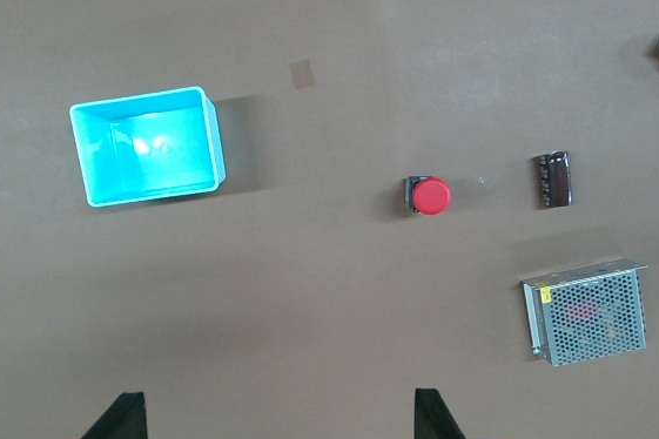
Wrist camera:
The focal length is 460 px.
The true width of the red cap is 38mm.
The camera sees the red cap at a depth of 464mm.
